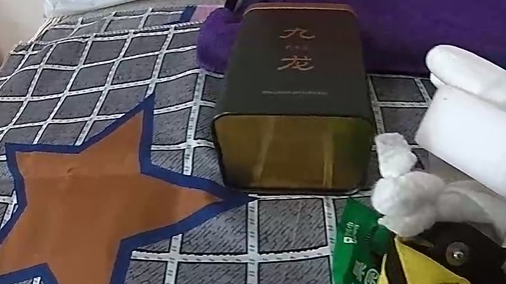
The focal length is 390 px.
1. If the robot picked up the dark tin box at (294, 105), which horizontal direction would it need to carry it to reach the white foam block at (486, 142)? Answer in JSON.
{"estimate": "right"}
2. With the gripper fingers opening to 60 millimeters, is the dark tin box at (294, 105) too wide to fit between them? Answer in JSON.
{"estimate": true}
